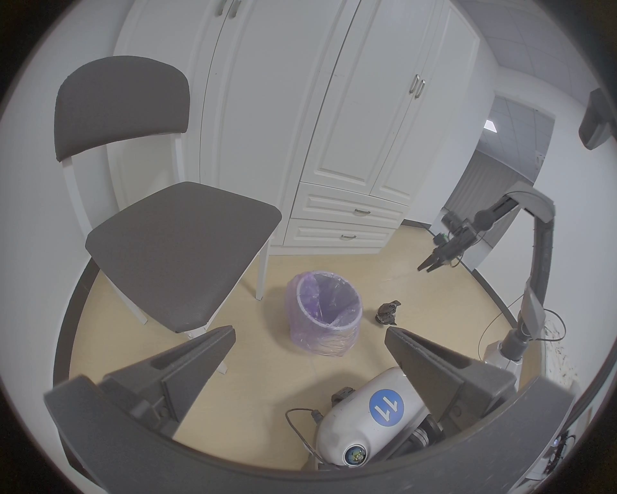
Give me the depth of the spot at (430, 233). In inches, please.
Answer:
88.2 in.
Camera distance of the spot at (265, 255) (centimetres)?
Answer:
53.9 cm.
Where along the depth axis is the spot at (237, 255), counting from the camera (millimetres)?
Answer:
284 mm.
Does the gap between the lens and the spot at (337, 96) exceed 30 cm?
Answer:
Yes.
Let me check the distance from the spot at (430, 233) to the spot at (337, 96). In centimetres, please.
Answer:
254.5 cm.
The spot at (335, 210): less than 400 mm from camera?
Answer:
No.
